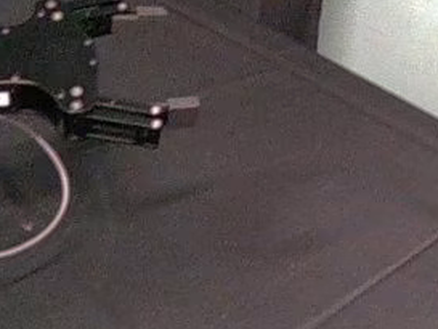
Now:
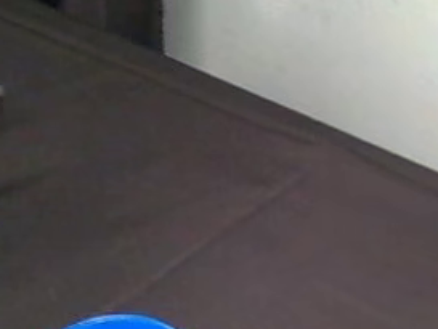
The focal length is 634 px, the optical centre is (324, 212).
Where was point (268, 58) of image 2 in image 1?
[420, 63]
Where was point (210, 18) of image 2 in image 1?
[363, 16]
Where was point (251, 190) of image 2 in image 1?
[424, 221]
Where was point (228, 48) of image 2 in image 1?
[377, 49]
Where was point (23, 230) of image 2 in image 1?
[194, 242]
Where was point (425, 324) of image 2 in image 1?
out of view
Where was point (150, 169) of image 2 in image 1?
[318, 186]
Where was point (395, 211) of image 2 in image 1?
out of view
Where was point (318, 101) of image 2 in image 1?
out of view
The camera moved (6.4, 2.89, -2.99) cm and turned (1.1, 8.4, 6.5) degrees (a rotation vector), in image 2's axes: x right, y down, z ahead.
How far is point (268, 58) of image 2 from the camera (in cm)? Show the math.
Same point in image 1: (420, 63)
Lens distortion: small
With the camera's turn undone = (420, 63) rotated by (-1.1, -8.4, -6.5) degrees = (310, 73)
Shift in x = 310 - 268 = 42 px
Pixels from centre = 310 - 324 = -14 px
Depth = (focal length × move right - pixels from centre × move ahead) / shift = (634 × 6.4 - (-14) × (-2.99)) / 42 = (4057.6 - 41.86) / 42 = 4015.74 / 42 = 95.6 cm
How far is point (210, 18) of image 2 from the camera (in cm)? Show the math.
Same point in image 1: (363, 16)
Lens distortion: small
With the camera's turn undone = (363, 16) rotated by (-1.1, -8.4, -6.5) degrees = (248, 31)
Shift in x = 248 - 210 = 38 px
Pixels from centre = 248 - 324 = -76 px
Depth = (focal length × move right - pixels from centre × move ahead) / shift = (634 × 6.4 - (-76) × (-2.99)) / 38 = (4057.6 - 227.24) / 38 = 3830.36 / 38 = 100.8 cm
